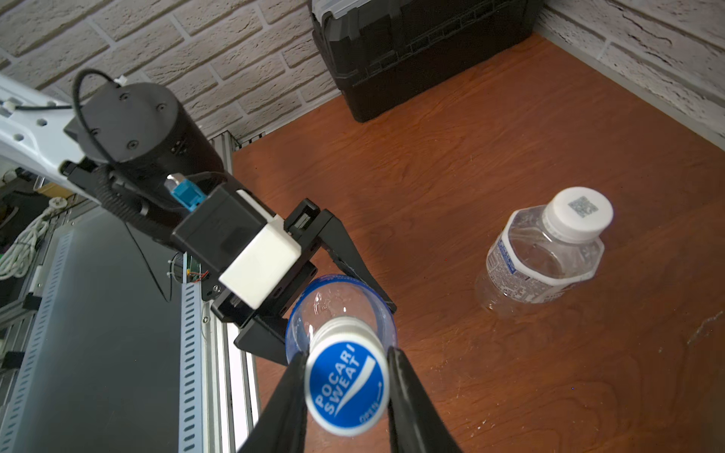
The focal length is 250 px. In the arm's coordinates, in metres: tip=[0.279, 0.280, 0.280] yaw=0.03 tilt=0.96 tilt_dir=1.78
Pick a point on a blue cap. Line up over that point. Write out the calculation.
Blue cap: at (346, 385)
Going straight down, the gripper lands at: (351, 367)
Error right in the image ≈ 0.003 m
Error up in the image ≈ -0.005 m
Image right, in the arm's axes = (cos(yaw), sin(yaw)) = (cos(0.03), sin(0.03)) = (1.000, 0.030)
Image up, in the arm's axes = (-sin(yaw), cos(yaw)) = (-0.030, 1.000)
Move = error right * image right + error up * image up = 0.003 * (1.000, 0.030) + (-0.005) * (-0.030, 1.000) = (0.003, -0.005) m
Goal = tip + move = (0.279, 0.280) + (0.003, -0.005) = (0.282, 0.275) m
Length of the move = sqrt(0.003^2 + (-0.005)^2) = 0.006 m
Lined up to begin with (within 0.02 m)? 0.006 < 0.02, so yes
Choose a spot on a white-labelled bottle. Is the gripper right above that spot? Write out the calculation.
White-labelled bottle: at (543, 256)
Going straight down, the gripper lands at: (351, 367)
Error right in the image ≈ 0.117 m
Error up in the image ≈ 0.065 m
Image right, in the arm's axes = (cos(yaw), sin(yaw)) = (cos(0.03), sin(0.03)) = (1.000, 0.030)
Image up, in the arm's axes = (-sin(yaw), cos(yaw)) = (-0.030, 1.000)
Move = error right * image right + error up * image up = 0.117 * (1.000, 0.030) + 0.065 * (-0.030, 1.000) = (0.115, 0.069) m
Goal = tip + move = (0.279, 0.280) + (0.115, 0.069) = (0.394, 0.349) m
Length of the move = sqrt(0.115^2 + 0.069^2) = 0.134 m
Lined up (within 0.02 m)? 0.134 >= 0.02, so no
